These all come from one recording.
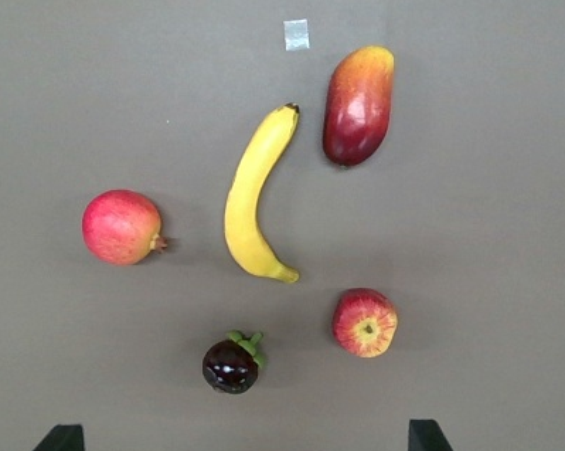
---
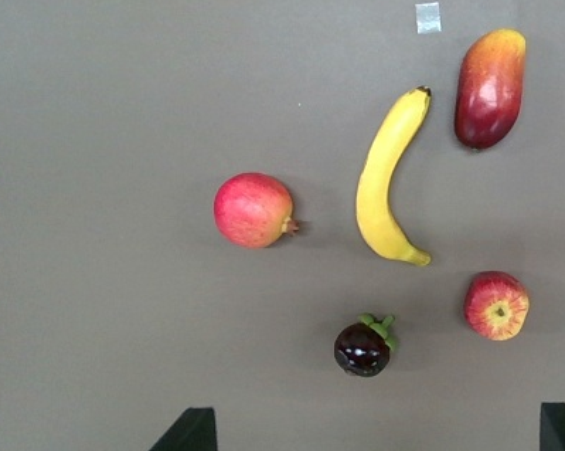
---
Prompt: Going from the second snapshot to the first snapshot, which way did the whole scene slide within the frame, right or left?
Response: left

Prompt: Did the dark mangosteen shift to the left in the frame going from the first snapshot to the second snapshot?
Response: no

